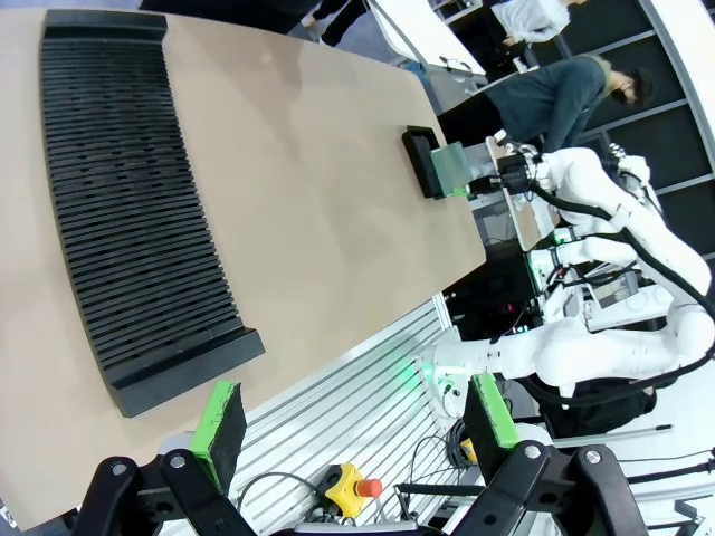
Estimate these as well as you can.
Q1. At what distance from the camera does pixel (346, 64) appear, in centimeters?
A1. 83.2 cm or so.

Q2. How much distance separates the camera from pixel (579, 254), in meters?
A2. Pixel (579, 254) sits about 1.842 m away.

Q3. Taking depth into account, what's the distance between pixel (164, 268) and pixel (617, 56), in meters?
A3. It comes to 4.912 m.

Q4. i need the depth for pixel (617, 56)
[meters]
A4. Looks like 3.366 m.

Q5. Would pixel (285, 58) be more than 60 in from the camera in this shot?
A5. No.

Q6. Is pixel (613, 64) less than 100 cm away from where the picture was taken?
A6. No.

